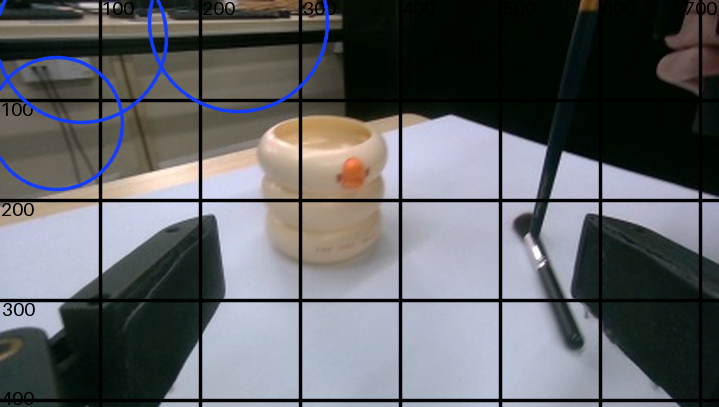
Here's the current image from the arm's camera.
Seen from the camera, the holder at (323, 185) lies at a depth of 10.2 inches.
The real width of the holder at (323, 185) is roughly 3.6 inches.
